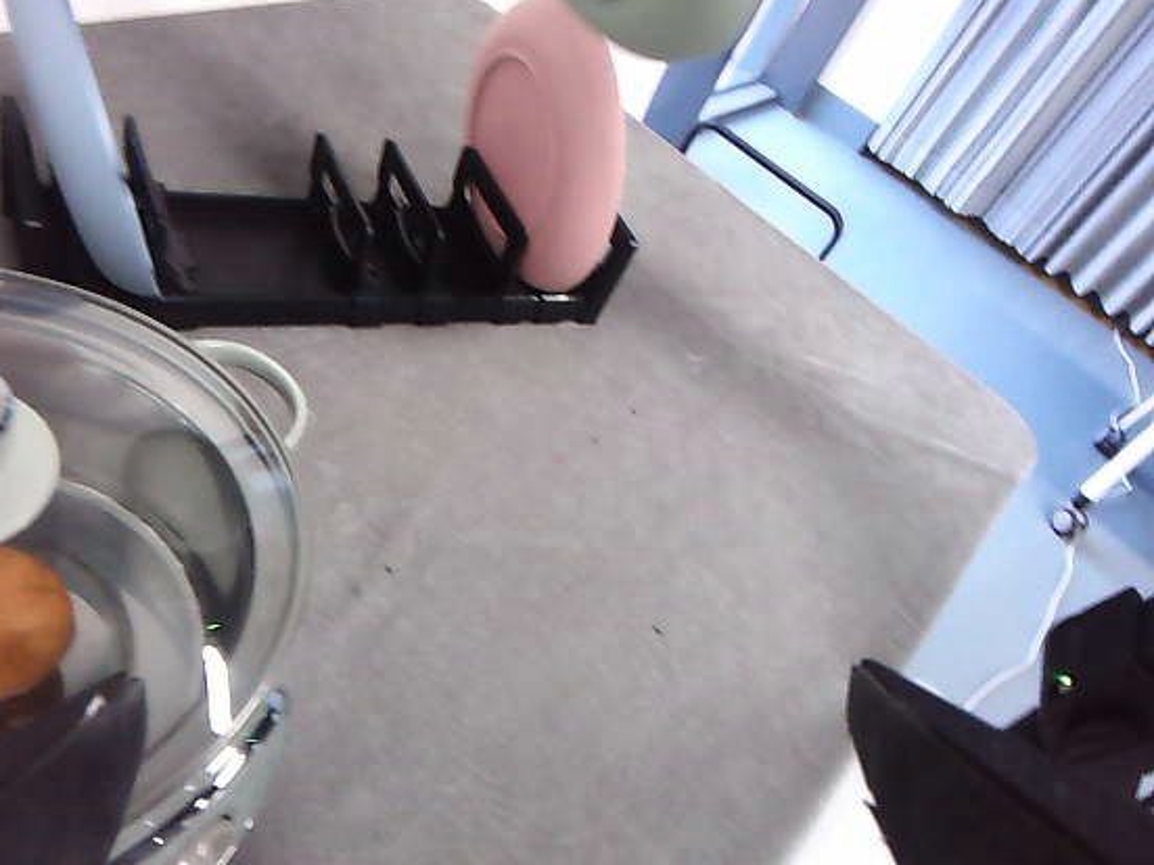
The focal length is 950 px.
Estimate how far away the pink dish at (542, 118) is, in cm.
61.1
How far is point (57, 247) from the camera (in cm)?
52.6
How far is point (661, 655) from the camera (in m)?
0.553
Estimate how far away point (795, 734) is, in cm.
55.1
